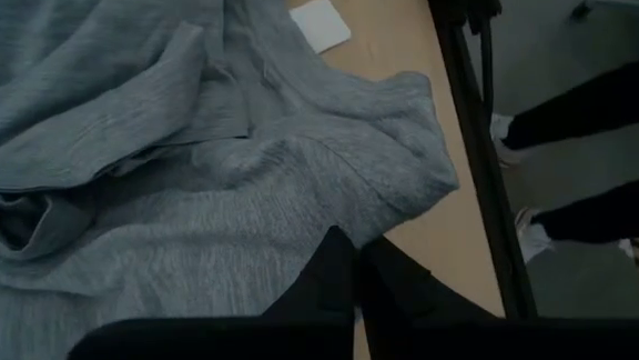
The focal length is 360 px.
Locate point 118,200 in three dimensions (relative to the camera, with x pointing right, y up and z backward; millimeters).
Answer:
(-99, -10, -177)

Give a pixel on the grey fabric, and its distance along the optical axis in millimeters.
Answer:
(191, 181), 179 millimeters

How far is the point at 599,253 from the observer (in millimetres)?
1174

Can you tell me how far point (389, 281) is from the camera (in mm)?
71

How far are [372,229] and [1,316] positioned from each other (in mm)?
163

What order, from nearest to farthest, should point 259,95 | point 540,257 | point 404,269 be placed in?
1. point 404,269
2. point 259,95
3. point 540,257

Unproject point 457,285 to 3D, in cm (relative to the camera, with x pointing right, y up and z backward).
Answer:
(8.0, -6.1, -20.5)

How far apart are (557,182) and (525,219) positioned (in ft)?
0.792

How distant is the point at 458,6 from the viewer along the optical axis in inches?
9.19

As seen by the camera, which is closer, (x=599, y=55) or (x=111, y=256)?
(x=111, y=256)

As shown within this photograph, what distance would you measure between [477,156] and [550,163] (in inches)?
47.93

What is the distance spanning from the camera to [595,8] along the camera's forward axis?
1.344m

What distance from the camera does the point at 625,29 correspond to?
1396 mm

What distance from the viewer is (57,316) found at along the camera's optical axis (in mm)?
157

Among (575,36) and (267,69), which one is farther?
(575,36)

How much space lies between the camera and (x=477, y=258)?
21.1 cm

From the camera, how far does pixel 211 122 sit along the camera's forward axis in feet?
0.619

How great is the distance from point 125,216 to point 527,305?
226 millimetres
